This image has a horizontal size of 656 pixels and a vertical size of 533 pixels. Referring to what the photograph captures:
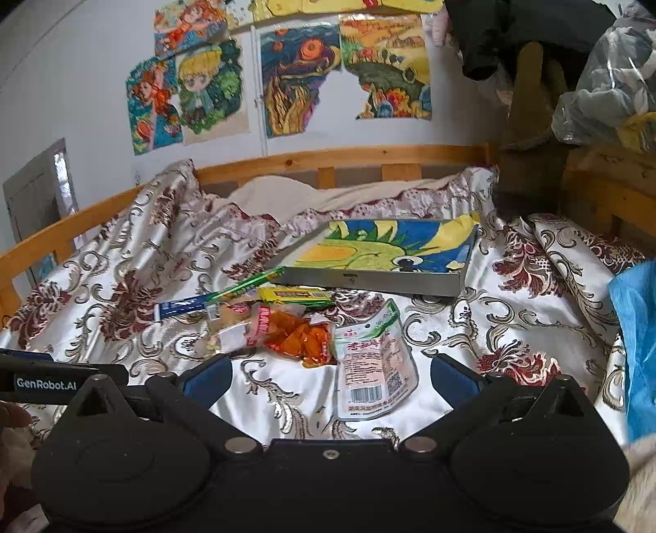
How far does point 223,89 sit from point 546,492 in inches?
43.89

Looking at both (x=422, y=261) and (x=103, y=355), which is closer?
(x=103, y=355)

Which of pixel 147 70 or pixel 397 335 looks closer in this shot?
pixel 397 335

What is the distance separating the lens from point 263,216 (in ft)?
2.528

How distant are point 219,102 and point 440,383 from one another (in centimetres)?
106.0

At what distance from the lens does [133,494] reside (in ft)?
0.108

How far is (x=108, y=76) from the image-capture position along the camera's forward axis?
33.06 inches

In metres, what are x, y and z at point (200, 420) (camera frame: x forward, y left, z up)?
(0.061, 0.030, -0.036)

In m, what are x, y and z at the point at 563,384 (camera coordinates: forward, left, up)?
(0.068, -0.072, -0.035)

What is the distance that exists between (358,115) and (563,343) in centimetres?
83.4

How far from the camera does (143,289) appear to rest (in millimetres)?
524

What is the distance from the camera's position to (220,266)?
638 millimetres

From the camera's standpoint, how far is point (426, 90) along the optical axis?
804mm

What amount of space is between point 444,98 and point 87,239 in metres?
1.084

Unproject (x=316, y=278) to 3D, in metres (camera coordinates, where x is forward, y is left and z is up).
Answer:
(0.511, 0.020, -0.020)

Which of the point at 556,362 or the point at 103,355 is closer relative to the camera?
the point at 556,362

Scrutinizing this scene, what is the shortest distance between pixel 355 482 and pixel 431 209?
0.739 m

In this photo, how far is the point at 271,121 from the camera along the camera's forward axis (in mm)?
901

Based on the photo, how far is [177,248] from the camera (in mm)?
694

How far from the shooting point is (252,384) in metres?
0.319

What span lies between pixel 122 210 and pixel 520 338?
0.896 meters

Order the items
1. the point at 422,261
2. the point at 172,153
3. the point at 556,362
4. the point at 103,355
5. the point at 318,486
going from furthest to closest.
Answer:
the point at 172,153 > the point at 422,261 > the point at 103,355 > the point at 556,362 > the point at 318,486

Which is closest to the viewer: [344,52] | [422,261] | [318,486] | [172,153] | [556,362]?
[318,486]
